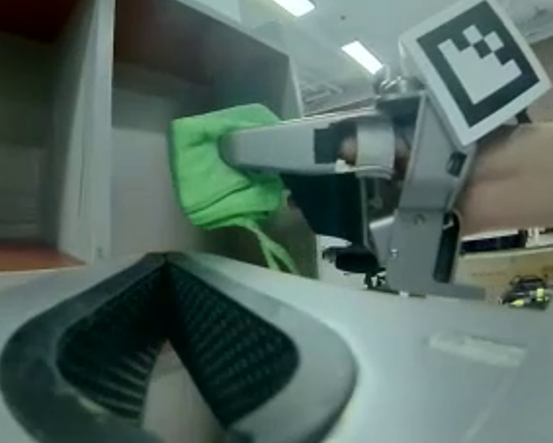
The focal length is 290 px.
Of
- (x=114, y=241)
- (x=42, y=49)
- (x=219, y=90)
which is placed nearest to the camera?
(x=42, y=49)

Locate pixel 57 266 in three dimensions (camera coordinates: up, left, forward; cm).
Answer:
(-3.2, 11.0, 13.4)

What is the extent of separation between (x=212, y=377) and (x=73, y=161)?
151 mm

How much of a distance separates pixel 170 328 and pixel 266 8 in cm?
311.7

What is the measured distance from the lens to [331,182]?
218mm

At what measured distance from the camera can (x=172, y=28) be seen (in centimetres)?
22.8

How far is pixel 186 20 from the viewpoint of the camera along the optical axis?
0.220m

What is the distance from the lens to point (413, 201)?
0.526 ft

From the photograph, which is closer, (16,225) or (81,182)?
(81,182)

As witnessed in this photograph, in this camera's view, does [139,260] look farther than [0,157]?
No

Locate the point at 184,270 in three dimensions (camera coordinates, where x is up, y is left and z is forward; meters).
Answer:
(-0.018, 0.030, 0.103)

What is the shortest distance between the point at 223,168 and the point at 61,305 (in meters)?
0.157

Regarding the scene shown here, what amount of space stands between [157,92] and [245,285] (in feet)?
1.025

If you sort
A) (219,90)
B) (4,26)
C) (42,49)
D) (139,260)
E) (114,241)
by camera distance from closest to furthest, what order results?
(139,260) < (4,26) < (42,49) < (114,241) < (219,90)

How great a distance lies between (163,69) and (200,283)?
31.7 centimetres

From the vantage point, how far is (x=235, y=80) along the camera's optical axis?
38.3 centimetres

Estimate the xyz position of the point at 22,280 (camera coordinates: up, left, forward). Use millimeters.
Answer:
(-39, 114, 112)

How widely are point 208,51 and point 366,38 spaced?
395.9 cm

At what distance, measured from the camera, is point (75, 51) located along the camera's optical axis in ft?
0.507

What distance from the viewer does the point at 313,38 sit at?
10.578 feet

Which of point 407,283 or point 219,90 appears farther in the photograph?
point 219,90

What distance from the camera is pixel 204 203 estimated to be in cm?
21.4

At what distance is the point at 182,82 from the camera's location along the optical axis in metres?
0.353
